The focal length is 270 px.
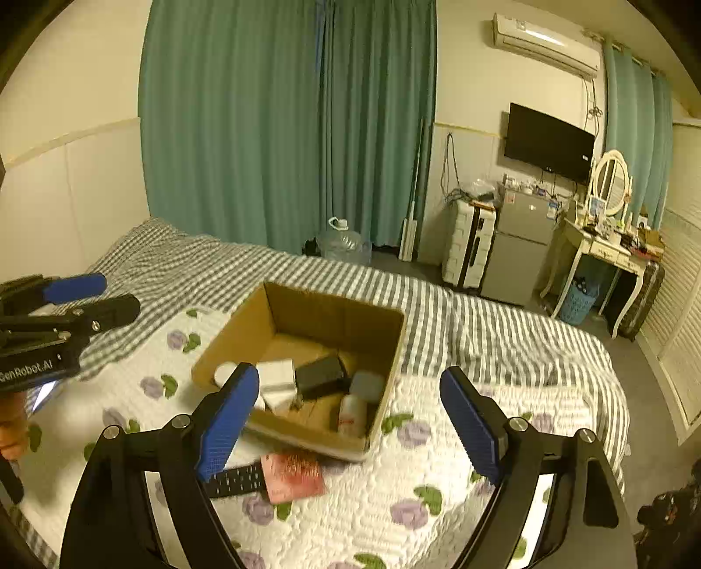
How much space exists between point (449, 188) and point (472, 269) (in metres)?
0.68

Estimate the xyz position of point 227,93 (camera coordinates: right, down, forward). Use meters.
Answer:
(-0.643, -1.047, 1.014)

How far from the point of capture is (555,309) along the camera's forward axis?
61.10 inches

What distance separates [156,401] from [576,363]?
2.242 feet

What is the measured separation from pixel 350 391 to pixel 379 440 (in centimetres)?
7.9

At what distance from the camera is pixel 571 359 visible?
347mm

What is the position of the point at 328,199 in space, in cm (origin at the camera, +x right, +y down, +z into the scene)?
(-19.1, -83.3, 227.5)

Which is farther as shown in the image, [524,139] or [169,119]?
[524,139]

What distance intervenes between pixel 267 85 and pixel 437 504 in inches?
75.98

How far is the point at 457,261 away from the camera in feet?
5.65

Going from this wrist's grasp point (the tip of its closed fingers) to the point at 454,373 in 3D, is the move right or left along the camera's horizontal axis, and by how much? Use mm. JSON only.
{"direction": "right", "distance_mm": 42}

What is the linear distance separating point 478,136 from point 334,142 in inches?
46.35

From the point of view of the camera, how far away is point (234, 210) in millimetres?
1369

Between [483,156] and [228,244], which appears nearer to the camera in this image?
[228,244]

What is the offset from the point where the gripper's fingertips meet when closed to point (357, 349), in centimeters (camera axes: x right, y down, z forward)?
(1.0, 5.2, 29.7)

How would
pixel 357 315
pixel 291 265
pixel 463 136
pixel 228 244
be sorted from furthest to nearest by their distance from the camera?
pixel 463 136, pixel 228 244, pixel 291 265, pixel 357 315

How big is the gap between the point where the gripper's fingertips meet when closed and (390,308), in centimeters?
23.3

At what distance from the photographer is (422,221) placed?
6.964ft

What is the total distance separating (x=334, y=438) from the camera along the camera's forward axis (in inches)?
8.96

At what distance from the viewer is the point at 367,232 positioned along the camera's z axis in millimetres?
2360

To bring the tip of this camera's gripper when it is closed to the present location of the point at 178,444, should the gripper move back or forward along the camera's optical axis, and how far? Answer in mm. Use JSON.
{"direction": "back", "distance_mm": 71}

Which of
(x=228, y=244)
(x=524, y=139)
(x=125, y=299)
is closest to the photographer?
(x=125, y=299)

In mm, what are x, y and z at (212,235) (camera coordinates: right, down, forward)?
(-739, -315, 1294)

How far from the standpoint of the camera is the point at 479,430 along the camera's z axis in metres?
0.07

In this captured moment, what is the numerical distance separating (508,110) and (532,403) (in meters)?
2.05

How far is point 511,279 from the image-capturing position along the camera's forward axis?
164.7 centimetres

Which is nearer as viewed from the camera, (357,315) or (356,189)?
(357,315)
